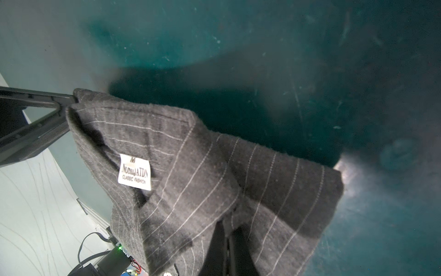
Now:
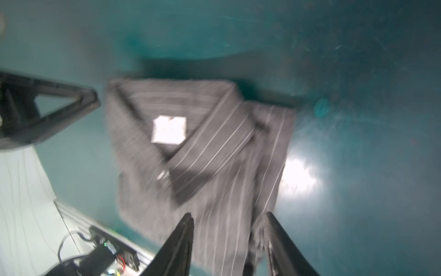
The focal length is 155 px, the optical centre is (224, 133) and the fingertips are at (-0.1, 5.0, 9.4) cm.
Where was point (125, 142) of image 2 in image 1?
[99, 174]
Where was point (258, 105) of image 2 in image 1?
[254, 147]
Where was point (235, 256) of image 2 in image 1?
out of view
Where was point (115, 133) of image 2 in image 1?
[89, 163]
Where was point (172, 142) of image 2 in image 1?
[139, 187]
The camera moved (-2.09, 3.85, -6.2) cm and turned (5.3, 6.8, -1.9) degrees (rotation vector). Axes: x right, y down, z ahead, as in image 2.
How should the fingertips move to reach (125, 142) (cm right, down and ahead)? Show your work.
In image 1: (99, 174)
Lens distortion: small
With the camera's turn undone = (99, 174) rotated by (-5.3, -6.8, 1.9) degrees = (59, 190)
Parallax in x = 59 - 125 = -66 px
Pixels from centre = 59 - 224 = -165 px
Depth = (focal length · move right - pixels from centre · move ahead) / parallax = (155 · (-2.09) - (-165) · (-6.2)) / (-66) = (-323.95 - 1023) / (-66) = -1346.95 / (-66) = 20.4 cm
Right of the camera ≈ -13.2 cm
Down from the camera ≈ 1.1 cm
From the fingertips = (right, down, depth) - fingertips = (-13.2, 1.1, 20.4) - (-0.1, 5.0, 9.4) = (-13.1, -3.9, 11.0) cm
If I closed now, would that point be between the fingertips? no
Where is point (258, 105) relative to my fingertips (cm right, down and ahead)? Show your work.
In image 1: (254, 147)
Lens distortion: small
With the camera's turn undone = (254, 147) rotated by (-5.3, -6.8, 1.9) degrees = (235, 162)
Parallax in y = 162 - 105 = 57 px
Pixels from centre = 162 - 133 = 29 px
Depth = (focal length · move down - pixels from centre · move ahead) / parallax = (155 · 3.85 - 29 · (-6.2)) / 57 = (596.75 - (-179.8)) / 57 = 776.55 / 57 = 13.6 cm
Right of the camera ≈ 3.0 cm
Down from the camera ≈ -2.3 cm
From the fingertips = (right, down, depth) - fingertips = (3.0, -2.3, 13.6) - (-0.1, 5.0, 9.4) = (3.1, -7.3, 4.2) cm
If I closed now, would that point be between the fingertips? no
